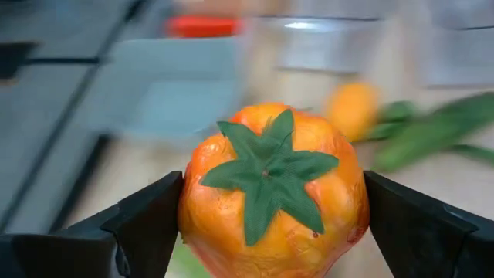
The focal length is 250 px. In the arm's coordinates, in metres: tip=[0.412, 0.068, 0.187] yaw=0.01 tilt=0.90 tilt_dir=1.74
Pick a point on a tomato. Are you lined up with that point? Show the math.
Tomato: at (272, 185)
Spot straight below the gripper: (272, 185)
Gap right in the image ≈ 0.003 m
Gap up in the image ≈ -0.011 m
Image right, in the arm's axes = (cos(yaw), sin(yaw)) = (cos(0.01), sin(0.01)) = (1.000, 0.010)
Image up, in the arm's axes = (-sin(yaw), cos(yaw)) = (-0.010, 1.000)
Move = gap right * image right + gap up * image up = 0.003 * (1.000, 0.010) + (-0.011) * (-0.010, 1.000) = (0.003, -0.011) m
New position = tip + move = (0.412, 0.068) + (0.003, -0.011) = (0.415, 0.057) m
Distance to move = sqrt(0.003^2 + (-0.011)^2) = 0.011 m
Lined up (within 0.02 m)? 0.011 < 0.02, so yes
